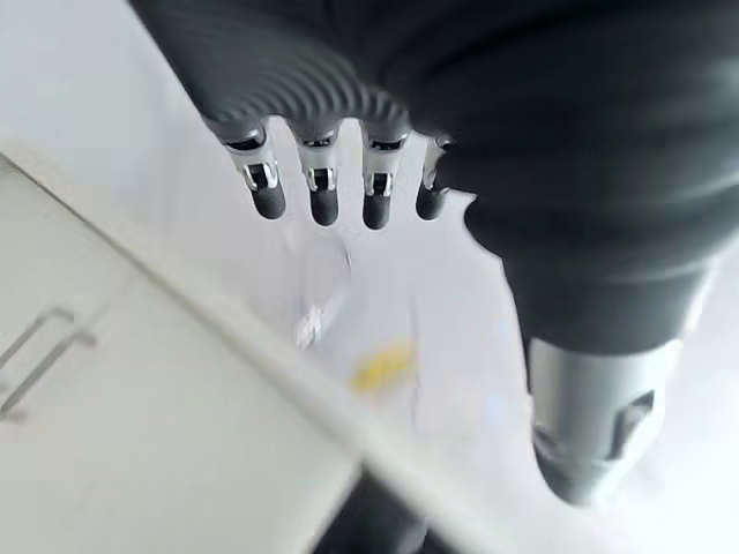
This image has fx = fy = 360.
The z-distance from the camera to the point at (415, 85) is 0.062 metres.
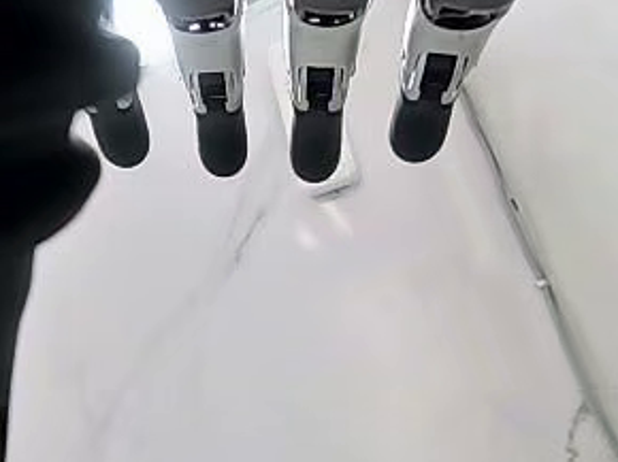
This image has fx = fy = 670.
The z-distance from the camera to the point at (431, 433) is 0.691 metres.
